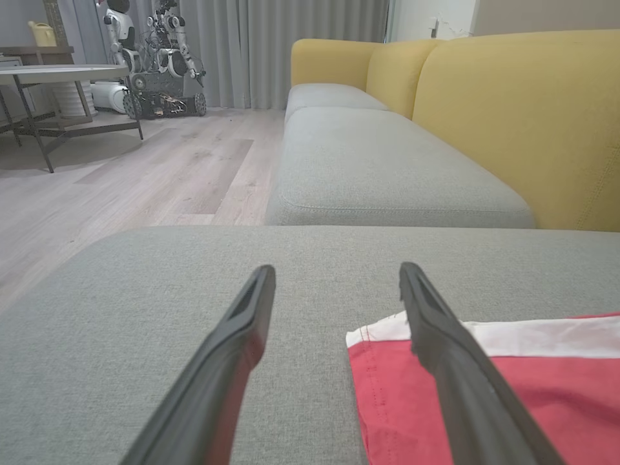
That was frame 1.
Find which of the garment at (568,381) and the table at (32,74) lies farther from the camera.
The more distant is the table.
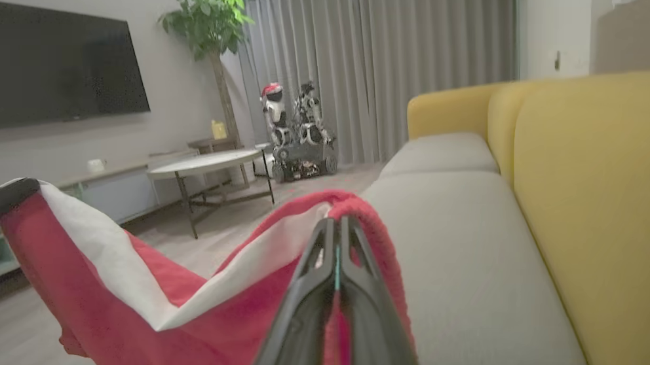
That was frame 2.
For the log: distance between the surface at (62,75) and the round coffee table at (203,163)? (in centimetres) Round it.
roughly 111cm
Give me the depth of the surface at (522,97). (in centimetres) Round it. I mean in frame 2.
126cm, roughly.
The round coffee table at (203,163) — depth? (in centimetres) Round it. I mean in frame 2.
It's 217cm away.
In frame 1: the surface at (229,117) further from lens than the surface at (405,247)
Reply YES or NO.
YES
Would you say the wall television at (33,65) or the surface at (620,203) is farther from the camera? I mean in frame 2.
The wall television at (33,65) is farther.
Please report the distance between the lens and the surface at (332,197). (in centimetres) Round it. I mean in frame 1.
61cm from the camera.
